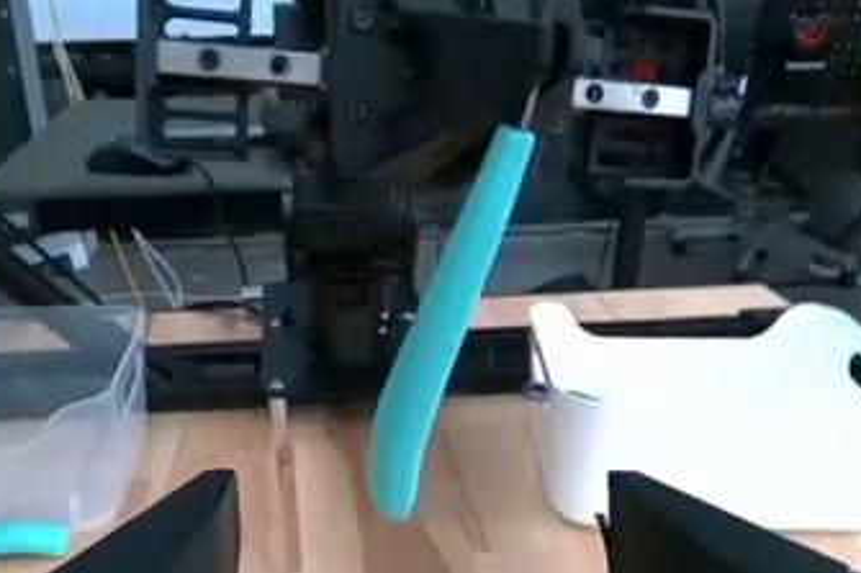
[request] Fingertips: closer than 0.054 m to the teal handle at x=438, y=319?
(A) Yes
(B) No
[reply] (B) No
